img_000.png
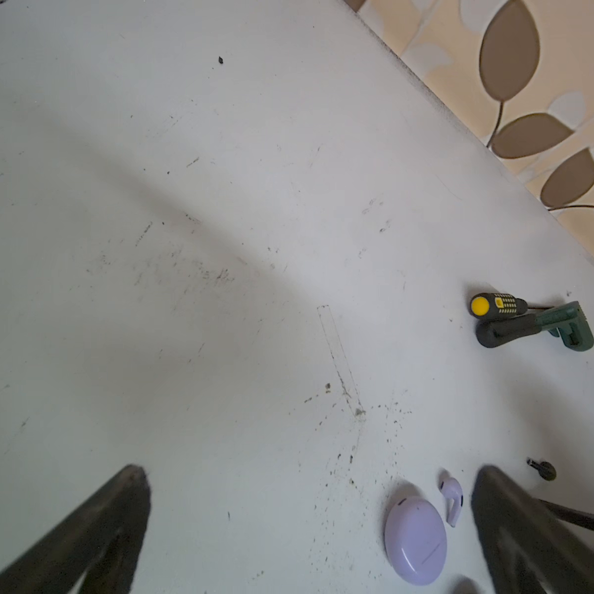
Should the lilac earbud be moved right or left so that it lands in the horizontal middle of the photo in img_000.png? left
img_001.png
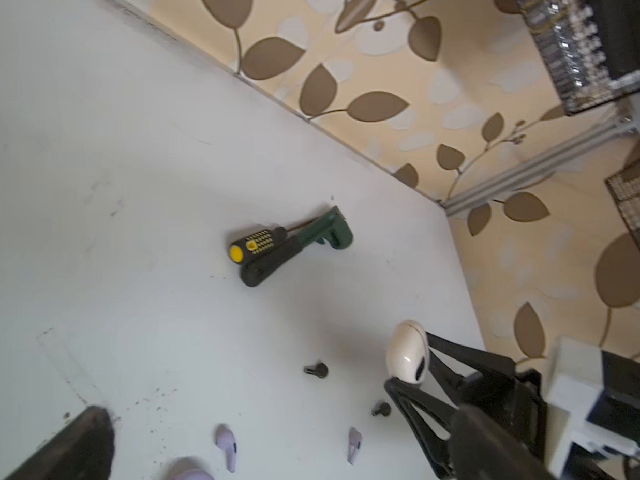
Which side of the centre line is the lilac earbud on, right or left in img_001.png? left
